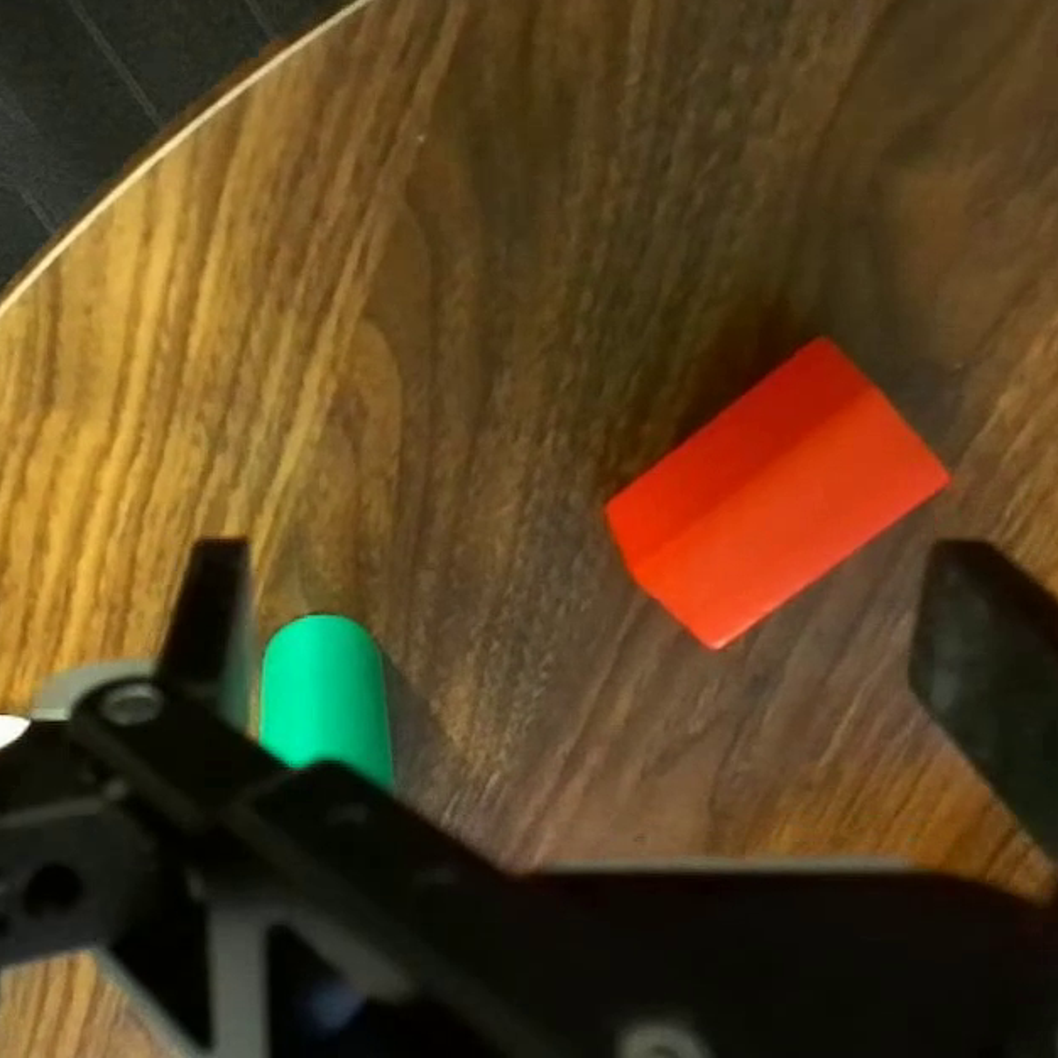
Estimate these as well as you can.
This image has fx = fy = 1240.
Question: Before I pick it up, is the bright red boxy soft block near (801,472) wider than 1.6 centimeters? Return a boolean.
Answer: True

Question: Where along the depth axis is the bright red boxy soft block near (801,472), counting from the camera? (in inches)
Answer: The bright red boxy soft block near (801,472) sits about 9.5 inches away.

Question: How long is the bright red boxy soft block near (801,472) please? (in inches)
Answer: About 2.3 inches, I think.

